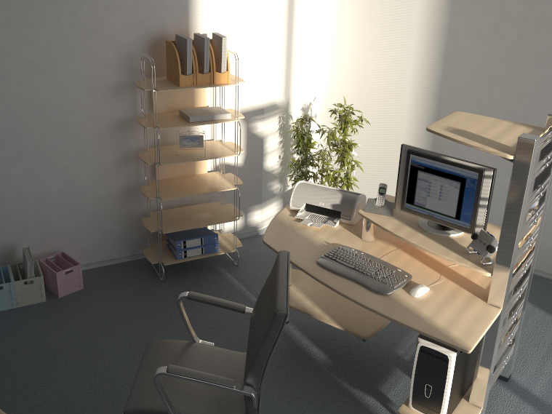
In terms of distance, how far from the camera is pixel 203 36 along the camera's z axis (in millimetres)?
4142

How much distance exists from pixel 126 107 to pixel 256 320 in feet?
7.28

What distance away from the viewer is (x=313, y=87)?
17.7 feet

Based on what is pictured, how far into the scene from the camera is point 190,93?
449 cm

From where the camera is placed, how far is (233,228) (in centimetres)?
518

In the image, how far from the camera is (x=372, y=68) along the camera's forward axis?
5135mm

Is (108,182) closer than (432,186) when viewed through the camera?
No

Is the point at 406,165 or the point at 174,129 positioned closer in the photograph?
the point at 406,165

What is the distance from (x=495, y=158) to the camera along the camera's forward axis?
4.79m

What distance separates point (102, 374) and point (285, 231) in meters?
1.31

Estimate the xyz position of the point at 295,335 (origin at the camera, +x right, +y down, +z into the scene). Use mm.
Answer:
(122, 797, 4054)

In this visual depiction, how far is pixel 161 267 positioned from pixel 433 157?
2.31 metres

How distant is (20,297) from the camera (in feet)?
13.8

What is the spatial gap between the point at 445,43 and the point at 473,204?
192cm

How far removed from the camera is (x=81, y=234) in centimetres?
459

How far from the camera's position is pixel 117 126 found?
4411mm

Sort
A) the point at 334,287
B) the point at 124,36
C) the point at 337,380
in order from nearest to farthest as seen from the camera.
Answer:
the point at 334,287 → the point at 337,380 → the point at 124,36

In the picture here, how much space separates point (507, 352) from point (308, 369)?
3.67 ft

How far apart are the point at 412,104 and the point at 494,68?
688 mm

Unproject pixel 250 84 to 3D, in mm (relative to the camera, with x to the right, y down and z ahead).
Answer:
(-189, -913, 4758)

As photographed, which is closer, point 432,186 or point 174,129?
point 432,186

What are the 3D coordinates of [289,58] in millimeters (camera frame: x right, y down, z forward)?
(102, -1154, 4980)

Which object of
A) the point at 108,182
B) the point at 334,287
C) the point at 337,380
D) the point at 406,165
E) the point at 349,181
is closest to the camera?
the point at 334,287
